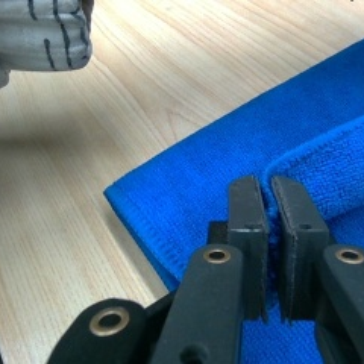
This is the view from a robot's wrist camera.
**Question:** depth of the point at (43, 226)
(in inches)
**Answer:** approximately 7.4 inches

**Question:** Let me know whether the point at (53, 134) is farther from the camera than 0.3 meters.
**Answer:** nope

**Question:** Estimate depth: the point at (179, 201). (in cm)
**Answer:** approximately 17.2 centimeters

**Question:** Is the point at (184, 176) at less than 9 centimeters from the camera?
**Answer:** nope

